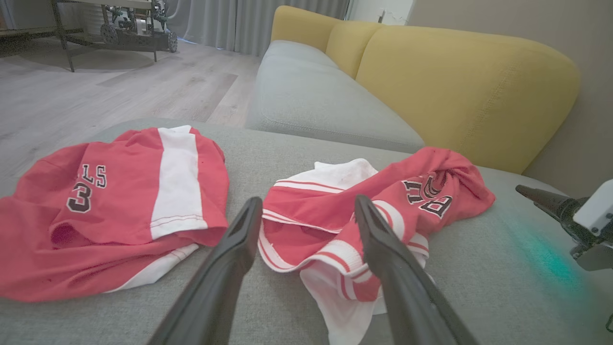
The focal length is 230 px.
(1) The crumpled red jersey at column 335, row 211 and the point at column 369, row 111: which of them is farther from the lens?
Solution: The point at column 369, row 111
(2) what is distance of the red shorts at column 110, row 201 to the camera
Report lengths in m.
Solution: 0.200 metres
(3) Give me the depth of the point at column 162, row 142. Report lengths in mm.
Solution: 275 millimetres
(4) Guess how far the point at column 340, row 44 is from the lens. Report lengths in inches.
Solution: 78.3 inches
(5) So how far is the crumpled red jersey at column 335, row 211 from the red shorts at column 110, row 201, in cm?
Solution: 20.8 centimetres
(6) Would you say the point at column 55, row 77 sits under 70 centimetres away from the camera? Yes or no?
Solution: No
